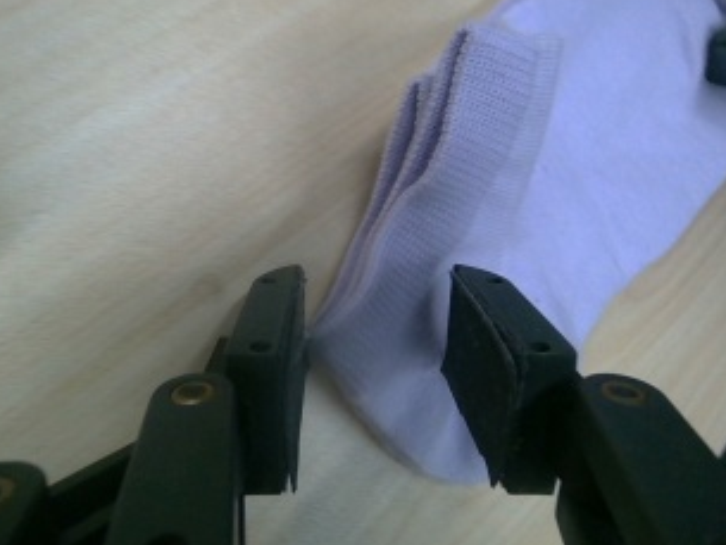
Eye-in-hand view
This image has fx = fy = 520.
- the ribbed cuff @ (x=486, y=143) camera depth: 0.103 m
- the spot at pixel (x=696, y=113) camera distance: 0.172 m
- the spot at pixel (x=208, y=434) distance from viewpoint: 0.059 m
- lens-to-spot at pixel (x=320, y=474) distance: 0.112 m
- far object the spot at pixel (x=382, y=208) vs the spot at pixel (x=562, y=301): the spot at pixel (x=562, y=301)
